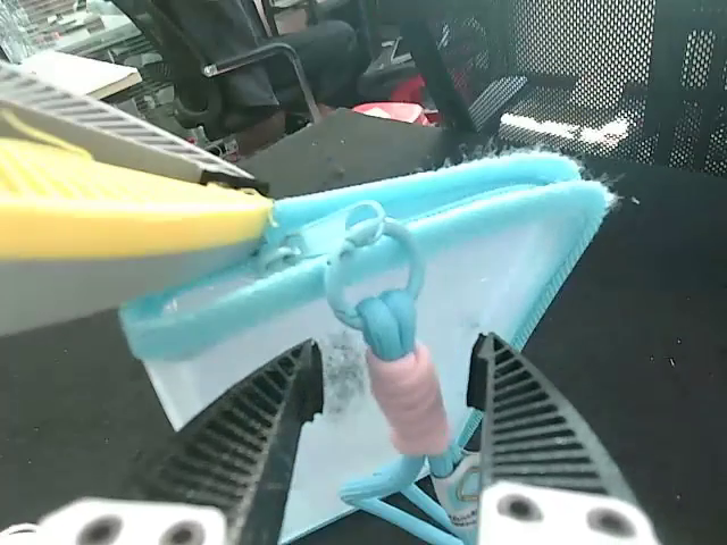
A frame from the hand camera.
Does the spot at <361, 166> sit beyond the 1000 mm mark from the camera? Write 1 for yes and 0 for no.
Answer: 0
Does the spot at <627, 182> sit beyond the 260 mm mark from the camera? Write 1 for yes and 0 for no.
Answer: 1
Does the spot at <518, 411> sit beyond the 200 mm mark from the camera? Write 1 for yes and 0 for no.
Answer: 0
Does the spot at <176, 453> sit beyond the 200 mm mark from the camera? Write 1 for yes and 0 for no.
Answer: 0
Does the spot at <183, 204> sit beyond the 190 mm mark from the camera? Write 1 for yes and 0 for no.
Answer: 0
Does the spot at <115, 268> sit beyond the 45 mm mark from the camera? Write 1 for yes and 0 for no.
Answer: 1
